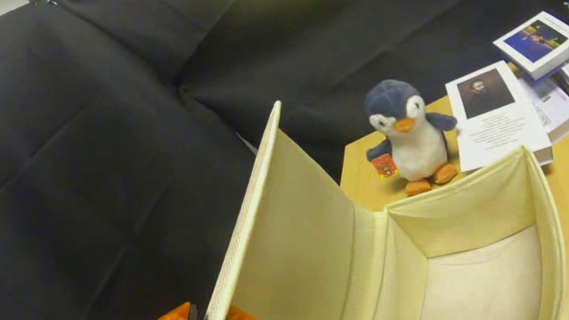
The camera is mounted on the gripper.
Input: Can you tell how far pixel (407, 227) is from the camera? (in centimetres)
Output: It's roughly 35.8 cm from the lens.
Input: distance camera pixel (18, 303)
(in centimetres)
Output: Pixel (18, 303) sits about 36.7 cm away.
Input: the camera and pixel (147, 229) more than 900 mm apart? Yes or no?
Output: No
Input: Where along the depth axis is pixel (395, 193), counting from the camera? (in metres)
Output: I'd say 0.609 m.
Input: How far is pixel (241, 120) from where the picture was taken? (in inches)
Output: Roughly 40.6 in from the viewpoint.
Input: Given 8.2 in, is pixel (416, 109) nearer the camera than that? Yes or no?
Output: No
